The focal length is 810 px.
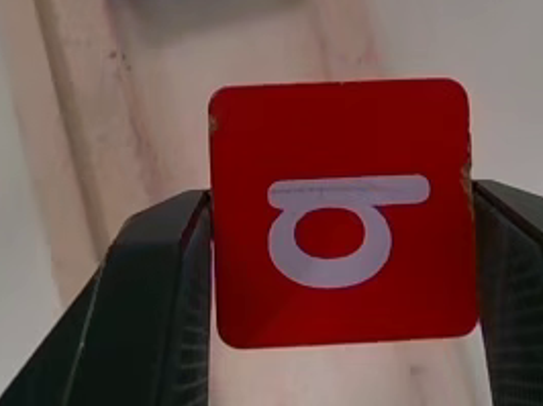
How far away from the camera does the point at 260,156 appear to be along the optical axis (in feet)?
0.322

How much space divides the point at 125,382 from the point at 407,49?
0.288 ft

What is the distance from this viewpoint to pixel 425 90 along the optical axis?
100mm

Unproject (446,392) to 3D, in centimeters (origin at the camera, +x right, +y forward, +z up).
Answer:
(2.9, 13.4, -3.1)

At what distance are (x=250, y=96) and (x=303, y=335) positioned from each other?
0.097ft

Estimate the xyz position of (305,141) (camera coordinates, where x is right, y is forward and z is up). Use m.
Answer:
(0.004, 0.098, 0.008)

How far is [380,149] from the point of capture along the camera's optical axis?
98 mm

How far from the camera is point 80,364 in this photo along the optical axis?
68 millimetres

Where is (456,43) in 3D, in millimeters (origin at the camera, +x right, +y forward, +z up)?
(32, 136, 28)

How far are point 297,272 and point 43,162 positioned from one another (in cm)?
5.8

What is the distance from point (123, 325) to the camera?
0.070m

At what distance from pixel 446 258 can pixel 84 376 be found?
0.048 meters

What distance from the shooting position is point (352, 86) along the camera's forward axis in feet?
0.326

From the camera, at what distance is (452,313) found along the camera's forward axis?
98 mm

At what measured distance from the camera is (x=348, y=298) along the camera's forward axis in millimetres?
98

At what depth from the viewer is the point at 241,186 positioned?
98mm

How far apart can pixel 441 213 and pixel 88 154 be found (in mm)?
65
